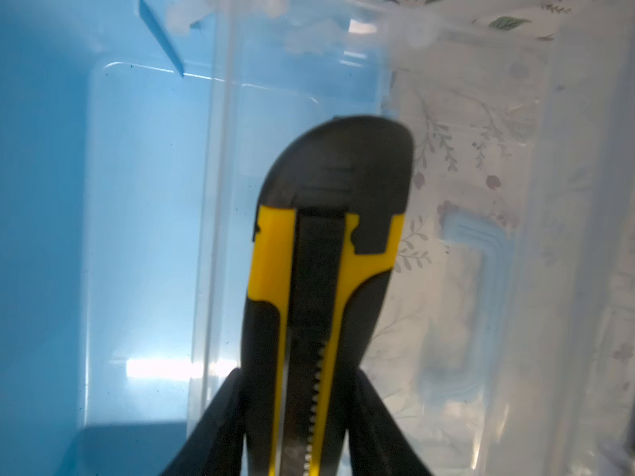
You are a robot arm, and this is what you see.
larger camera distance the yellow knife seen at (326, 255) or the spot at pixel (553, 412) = the spot at pixel (553, 412)
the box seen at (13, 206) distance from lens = 103 millimetres
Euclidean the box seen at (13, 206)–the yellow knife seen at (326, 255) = 137 millimetres
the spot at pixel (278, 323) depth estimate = 69 millimetres
